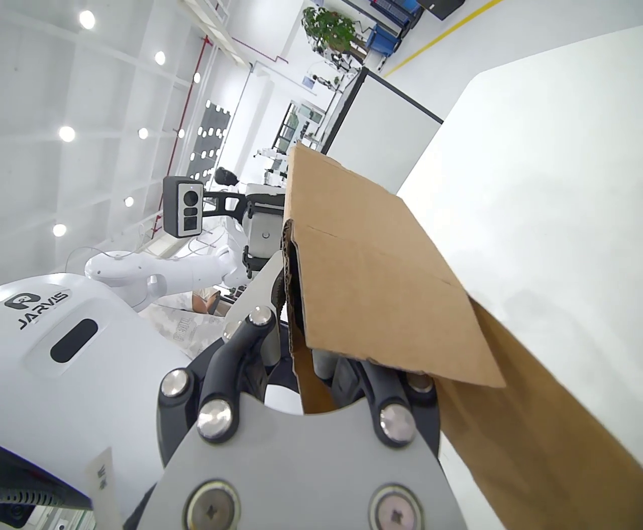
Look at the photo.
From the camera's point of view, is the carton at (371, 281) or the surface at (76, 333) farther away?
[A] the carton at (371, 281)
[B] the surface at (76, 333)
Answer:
B
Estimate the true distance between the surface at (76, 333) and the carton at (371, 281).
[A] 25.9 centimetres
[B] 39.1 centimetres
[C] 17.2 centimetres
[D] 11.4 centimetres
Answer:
B
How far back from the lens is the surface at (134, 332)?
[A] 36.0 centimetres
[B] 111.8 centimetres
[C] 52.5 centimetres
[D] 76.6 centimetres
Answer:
A
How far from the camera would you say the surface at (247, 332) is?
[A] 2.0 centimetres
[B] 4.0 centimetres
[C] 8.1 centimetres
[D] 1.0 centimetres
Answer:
C
